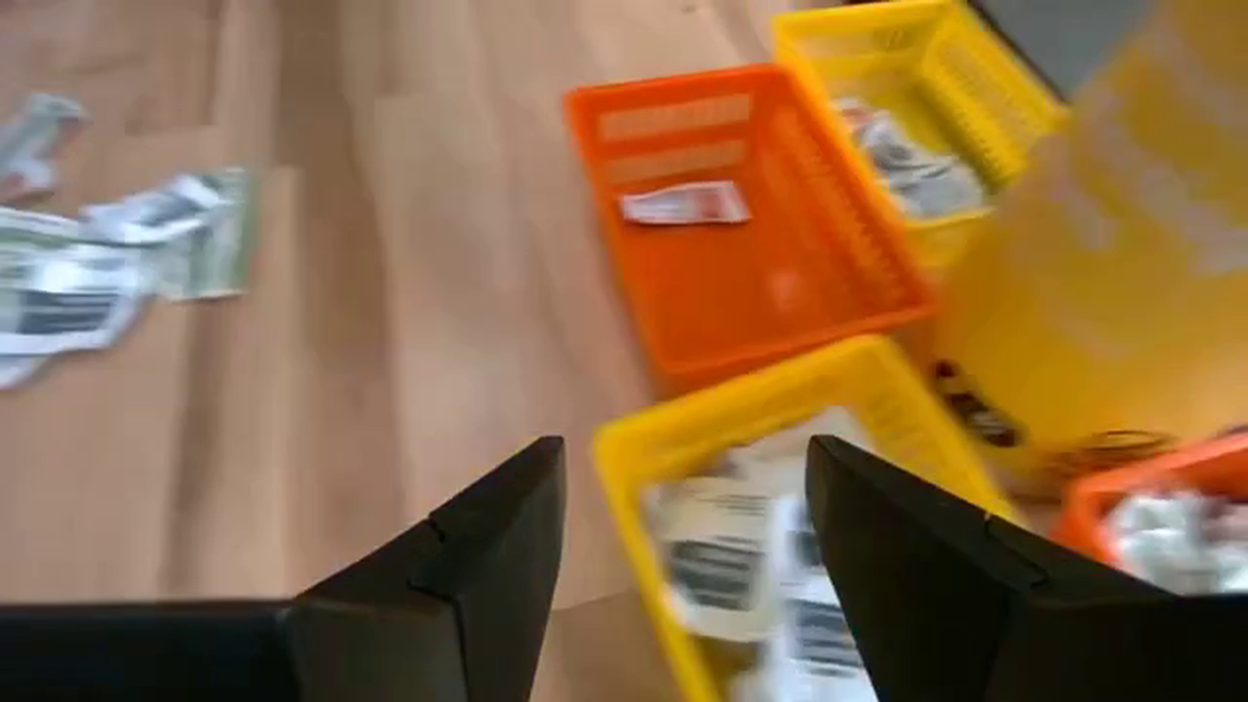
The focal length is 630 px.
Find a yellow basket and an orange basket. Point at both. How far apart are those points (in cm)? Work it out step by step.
Yellow basket: at (656, 445), depth ≈ 21.7 cm
Orange basket: at (751, 291), depth ≈ 30.6 cm
Gap in the image plane ≈ 7.9 cm
Depth gap = 30.6 - 21.7 = 8.9 cm
Distance = sqrt(gap in the image plane^2 + depth gap^2) = sqrt(7.9^2 + 8.9^2) = 11.9 cm
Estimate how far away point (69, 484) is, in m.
0.242
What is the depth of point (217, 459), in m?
0.251
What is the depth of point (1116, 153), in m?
0.161
